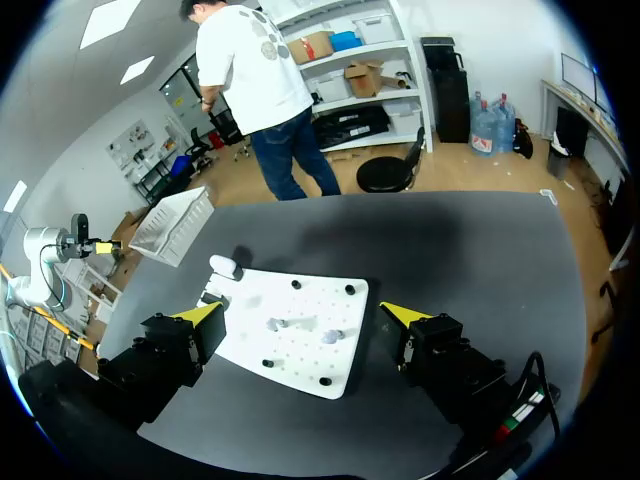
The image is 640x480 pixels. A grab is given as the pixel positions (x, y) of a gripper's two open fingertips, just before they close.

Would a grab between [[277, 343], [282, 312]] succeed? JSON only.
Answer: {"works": true}

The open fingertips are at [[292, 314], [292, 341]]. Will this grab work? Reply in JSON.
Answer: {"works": false, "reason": "slips"}

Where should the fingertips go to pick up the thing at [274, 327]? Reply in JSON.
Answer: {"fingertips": [[279, 341], [280, 314]]}

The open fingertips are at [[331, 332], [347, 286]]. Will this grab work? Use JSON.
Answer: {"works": false, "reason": "finger_hits_object"}

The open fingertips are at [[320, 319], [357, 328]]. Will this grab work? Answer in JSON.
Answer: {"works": false, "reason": "misses"}

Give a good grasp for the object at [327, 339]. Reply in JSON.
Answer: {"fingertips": [[322, 351], [344, 325]]}

